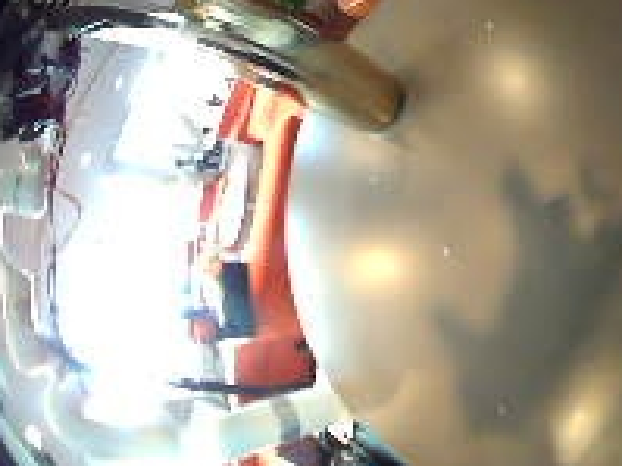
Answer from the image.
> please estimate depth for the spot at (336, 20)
The distance between the lens and the spot at (336, 20) is 67 inches.
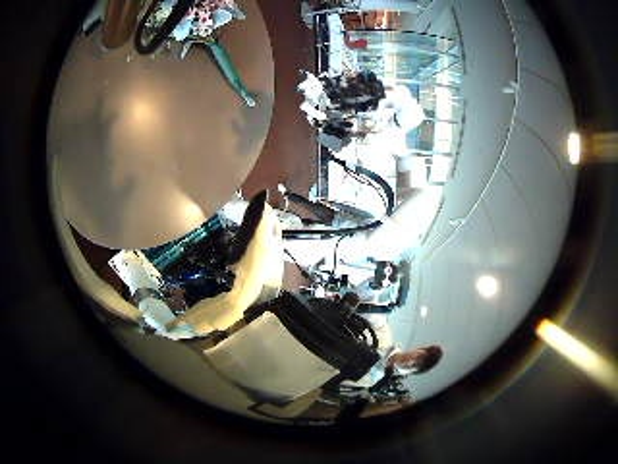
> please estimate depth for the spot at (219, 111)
The distance between the lens and the spot at (219, 111) is 15 inches.
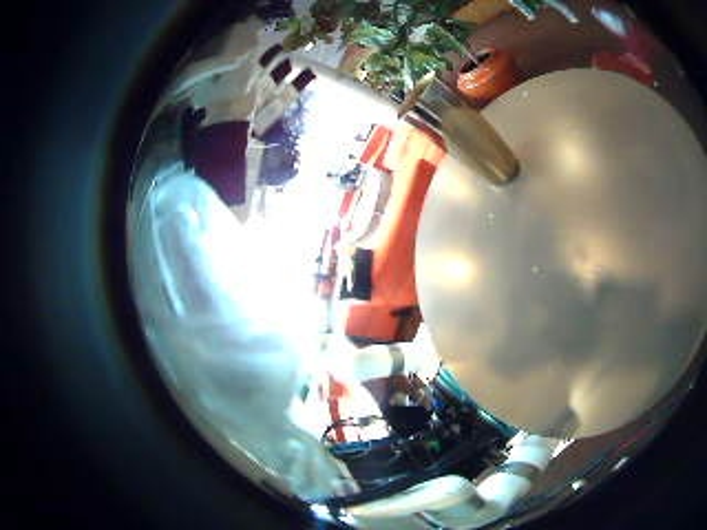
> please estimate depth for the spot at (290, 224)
The distance between the lens and the spot at (290, 224) is 148 inches.
